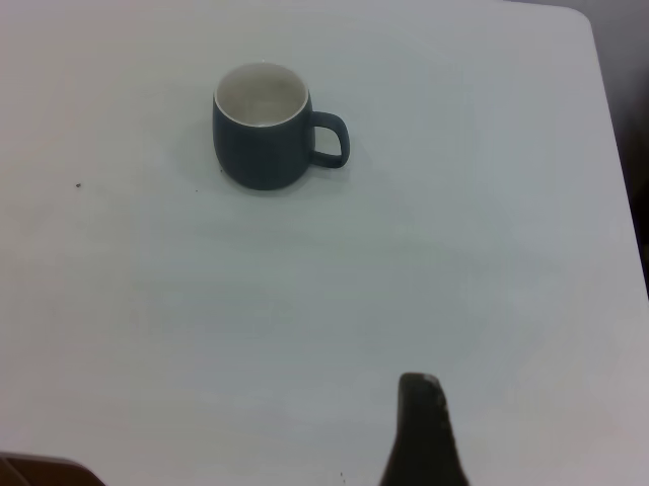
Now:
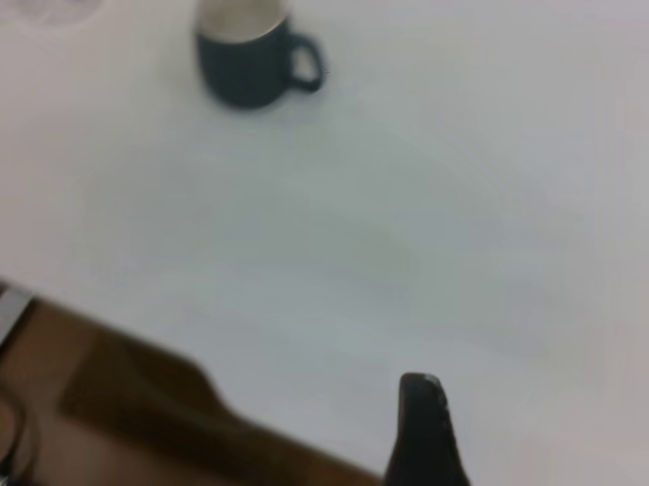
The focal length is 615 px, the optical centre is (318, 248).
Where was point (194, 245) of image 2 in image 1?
[49, 341]
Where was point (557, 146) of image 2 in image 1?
[392, 162]
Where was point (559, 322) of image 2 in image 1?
[433, 324]
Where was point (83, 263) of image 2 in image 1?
out of view
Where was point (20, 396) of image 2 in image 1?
out of view
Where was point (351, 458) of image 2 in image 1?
out of view
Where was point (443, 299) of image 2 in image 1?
[321, 330]
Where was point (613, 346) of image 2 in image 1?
[486, 334]
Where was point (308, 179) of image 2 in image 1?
[161, 245]
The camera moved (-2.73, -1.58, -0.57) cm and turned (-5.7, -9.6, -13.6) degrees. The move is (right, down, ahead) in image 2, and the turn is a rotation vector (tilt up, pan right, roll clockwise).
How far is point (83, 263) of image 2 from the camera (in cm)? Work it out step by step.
Match in image 1: out of view, so can't triangulate
Depth by eye ≈ 53.0 cm
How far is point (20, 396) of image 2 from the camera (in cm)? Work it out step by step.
Match in image 1: out of view, so can't triangulate
Depth by eye ≈ 128.3 cm
